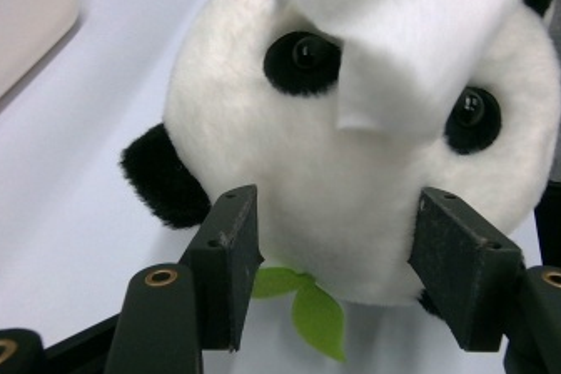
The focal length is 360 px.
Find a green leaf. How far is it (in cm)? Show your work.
Location: (318, 313)
Edge pixels: (305, 341), (340, 306)
Size in the image = sqrt((340 - 305)^2 + (341 - 306)^2) = 49 px
True size: about 1.9 cm
Depth = focal length * true size / size in the image = 360 * 1.9 / 49 = 14.0 cm
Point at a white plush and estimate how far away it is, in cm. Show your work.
Location: (339, 177)
Edge pixels: (175, 142), (552, 153)
Size in the image = sqrt((552 - 175)^2 + (153 - 142)^2) = 377 px
True size: about 12.0 cm
Depth = focal length * true size / size in the image = 360 * 12.0 / 377 = 11.5 cm
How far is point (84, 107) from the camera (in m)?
0.24
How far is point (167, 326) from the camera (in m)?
0.05
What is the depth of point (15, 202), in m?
0.20
